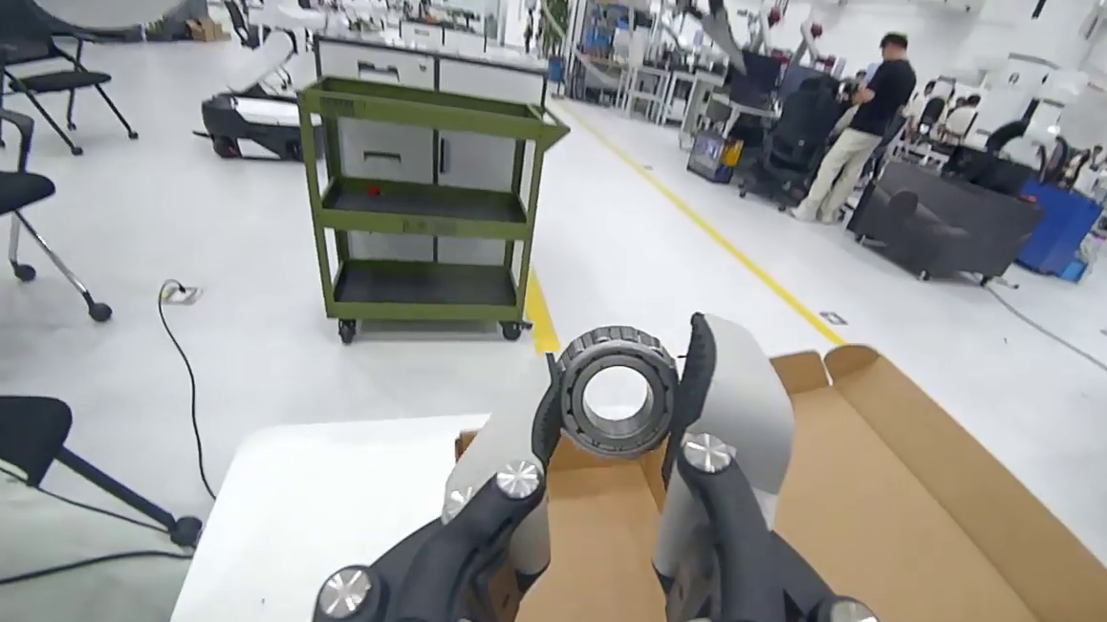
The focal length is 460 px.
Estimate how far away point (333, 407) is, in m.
1.35
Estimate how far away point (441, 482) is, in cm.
48.0
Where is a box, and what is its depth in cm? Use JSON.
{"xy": [991, 603], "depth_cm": 32.6}
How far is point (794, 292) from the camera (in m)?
2.49
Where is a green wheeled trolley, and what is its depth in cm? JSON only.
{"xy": [426, 203], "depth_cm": 149.0}
